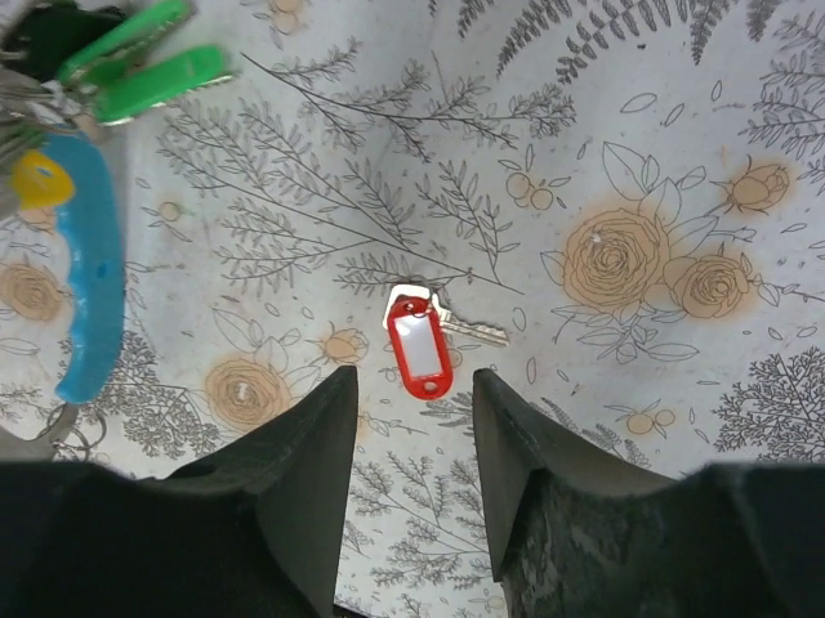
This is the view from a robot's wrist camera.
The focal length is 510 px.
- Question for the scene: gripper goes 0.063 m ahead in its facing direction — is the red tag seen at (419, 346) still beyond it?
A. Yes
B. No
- B. No
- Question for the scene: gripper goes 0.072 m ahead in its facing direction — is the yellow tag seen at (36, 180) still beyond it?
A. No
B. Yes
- A. No
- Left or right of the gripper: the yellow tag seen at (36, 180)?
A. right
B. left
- B. left
